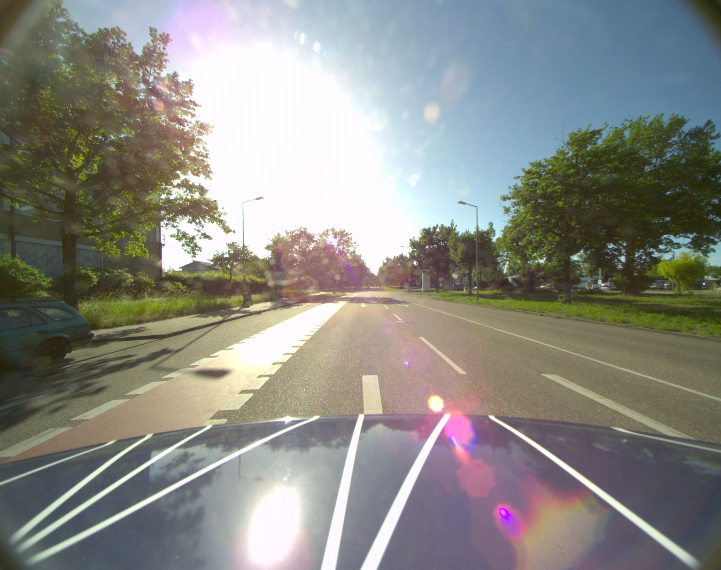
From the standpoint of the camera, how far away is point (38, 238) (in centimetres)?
1578

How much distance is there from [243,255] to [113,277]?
8.41m

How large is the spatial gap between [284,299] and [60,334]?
24.3 m

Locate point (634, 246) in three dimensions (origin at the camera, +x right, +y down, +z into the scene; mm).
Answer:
(13216, -2025, 12298)

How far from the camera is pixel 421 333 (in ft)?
28.2

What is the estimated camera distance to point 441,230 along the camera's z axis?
38.5 m

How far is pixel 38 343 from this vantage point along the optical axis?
5.26 m

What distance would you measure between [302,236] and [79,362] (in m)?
39.5

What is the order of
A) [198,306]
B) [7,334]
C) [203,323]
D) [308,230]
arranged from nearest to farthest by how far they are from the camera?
1. [7,334]
2. [203,323]
3. [198,306]
4. [308,230]

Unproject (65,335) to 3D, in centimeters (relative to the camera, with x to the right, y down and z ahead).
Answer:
(-676, 108, 577)

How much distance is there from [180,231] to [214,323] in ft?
23.3

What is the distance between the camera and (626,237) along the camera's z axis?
1255cm

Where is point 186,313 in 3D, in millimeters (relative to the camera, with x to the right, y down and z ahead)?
(-9651, 1425, 13909)

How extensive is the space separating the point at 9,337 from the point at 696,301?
30082mm

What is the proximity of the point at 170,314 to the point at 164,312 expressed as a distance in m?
0.43

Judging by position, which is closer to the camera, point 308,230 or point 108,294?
point 108,294

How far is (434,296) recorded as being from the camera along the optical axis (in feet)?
109

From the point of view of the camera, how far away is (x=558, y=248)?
13.4 m

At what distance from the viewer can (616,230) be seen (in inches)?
462

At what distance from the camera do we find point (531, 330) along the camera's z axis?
9.44m

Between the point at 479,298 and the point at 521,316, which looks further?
the point at 479,298

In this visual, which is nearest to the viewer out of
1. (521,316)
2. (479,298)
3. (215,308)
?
(521,316)

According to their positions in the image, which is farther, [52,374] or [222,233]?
[222,233]
